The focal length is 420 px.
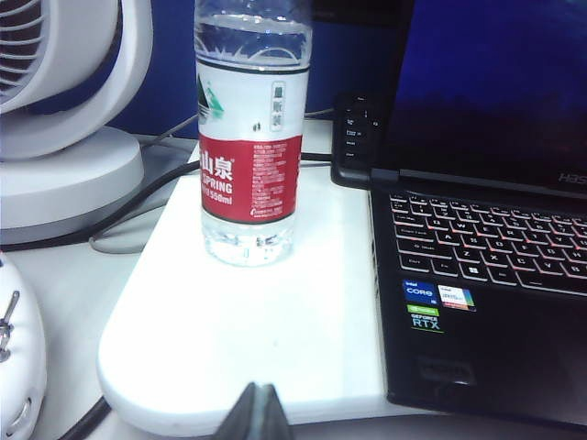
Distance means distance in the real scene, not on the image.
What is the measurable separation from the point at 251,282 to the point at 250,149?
0.261ft

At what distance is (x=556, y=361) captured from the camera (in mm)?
196

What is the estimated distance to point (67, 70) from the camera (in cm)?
32.1

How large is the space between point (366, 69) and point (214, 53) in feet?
1.28

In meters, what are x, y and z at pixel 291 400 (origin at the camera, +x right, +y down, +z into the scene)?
(-0.004, 0.080, 0.186)

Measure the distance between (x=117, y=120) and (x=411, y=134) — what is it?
0.43 m

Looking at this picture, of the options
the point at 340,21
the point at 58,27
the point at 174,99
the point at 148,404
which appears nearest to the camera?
the point at 148,404

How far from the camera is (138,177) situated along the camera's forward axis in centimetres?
42.7

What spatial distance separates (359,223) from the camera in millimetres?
329

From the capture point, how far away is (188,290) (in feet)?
0.79

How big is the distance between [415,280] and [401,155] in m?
0.17

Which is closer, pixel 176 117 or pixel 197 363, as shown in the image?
pixel 197 363

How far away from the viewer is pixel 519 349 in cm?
20.0

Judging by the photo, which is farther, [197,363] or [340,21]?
[340,21]

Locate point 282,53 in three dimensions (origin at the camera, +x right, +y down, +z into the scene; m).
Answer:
(-0.010, -0.084, 0.209)

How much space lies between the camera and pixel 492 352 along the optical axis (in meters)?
0.20

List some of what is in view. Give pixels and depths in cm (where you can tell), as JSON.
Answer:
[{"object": "water bottle", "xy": [250, 138]}, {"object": "white board", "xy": [249, 338], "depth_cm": 21.3}, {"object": "white fan", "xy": [64, 120], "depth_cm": 38.1}]

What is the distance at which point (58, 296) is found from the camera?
308 millimetres
